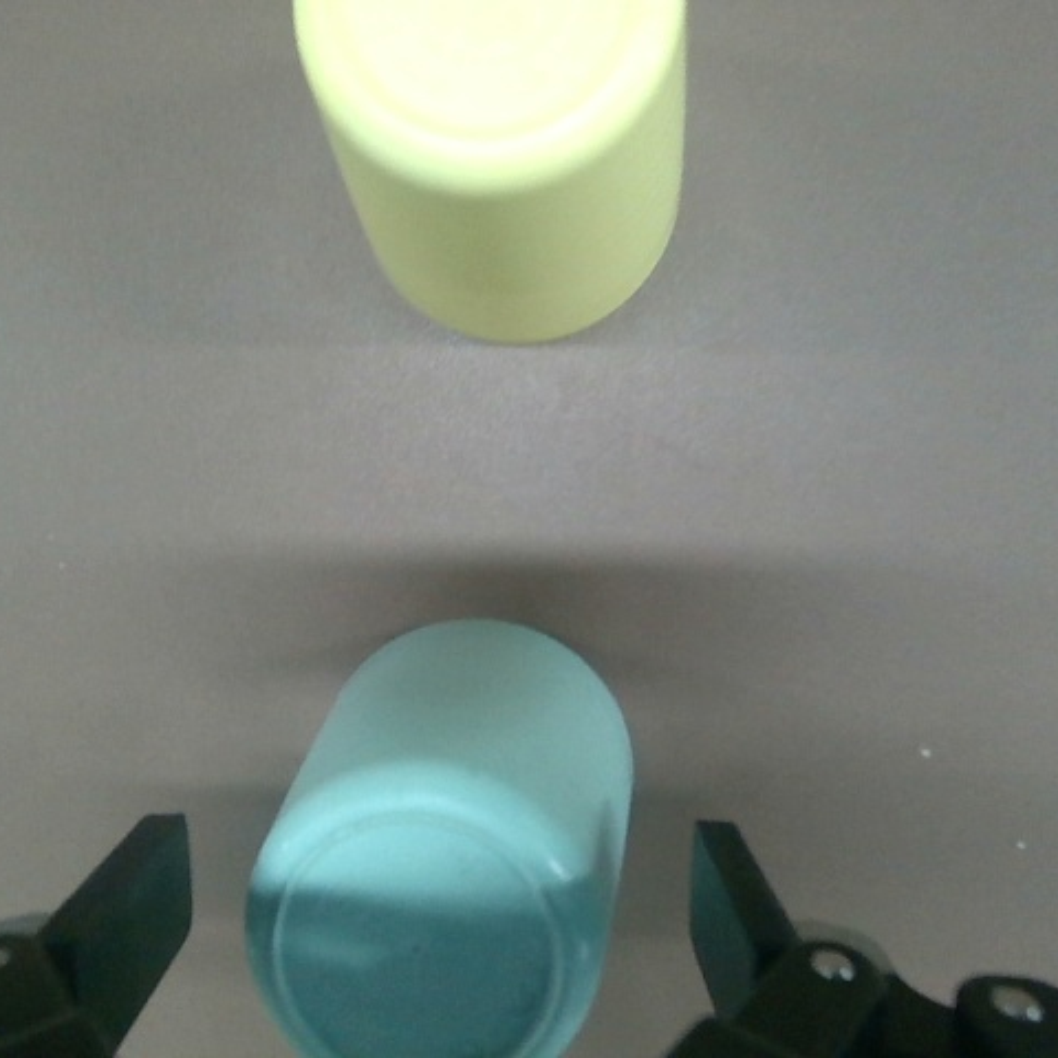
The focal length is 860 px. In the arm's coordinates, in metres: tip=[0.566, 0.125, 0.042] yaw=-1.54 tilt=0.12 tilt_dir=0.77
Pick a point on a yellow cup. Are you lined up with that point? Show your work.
Yellow cup: pixel (503, 131)
Going straight down, the gripper lands at: (449, 842)
Error right in the picture ≈ 0.015 m
Error up in the picture ≈ 0.117 m
Picture right, in the arm's axes = (cos(yaw), sin(yaw)) = (cos(-1.54), sin(-1.54)) = (0.031, -1.000)
Picture up, in the arm's axes = (-sin(yaw), cos(yaw)) = (1.000, 0.031)
Move = error right × picture right + error up × picture up = 0.015 × (0.031, -1.000) + 0.117 × (1.000, 0.031) = (0.117, -0.011) m
Goal = tip + move = (0.566, 0.125) + (0.117, -0.011) = (0.683, 0.114) m
Distance to move = √(0.117² + (-0.011)²) = 0.118 m
Lined up (within 0.02 m)? 0.118 ≥ 0.02, so no
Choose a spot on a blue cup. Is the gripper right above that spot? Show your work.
Blue cup: pixel (435, 880)
Going straight down, the gripper lands at: (449, 842)
Error right in the picture ≈ 0.003 m
Error up in the picture ≈ 0.011 m (as if seen from straight overhead; perspective puts the point's pixel below the landing spot)
Picture right, in the arm's axes = (cos(yaw), sin(yaw)) = (cos(-1.54), sin(-1.54)) = (0.031, -1.000)
Picture up, in the arm's axes = (-sin(yaw), cos(yaw)) = (1.000, 0.031)
Move = error right × picture right + error up × picture up = 0.003 × (0.031, -1.000) + 0.011 × (1.000, 0.031) = (0.011, -0.003) m
Goal = tip + move = (0.566, 0.125) + (0.011, -0.003) = (0.577, 0.122) m
Distance to move = √(0.011² + (-0.003)²) = 0.011 m
Lined up (within 0.02 m)? 0.011 < 0.02, so yes
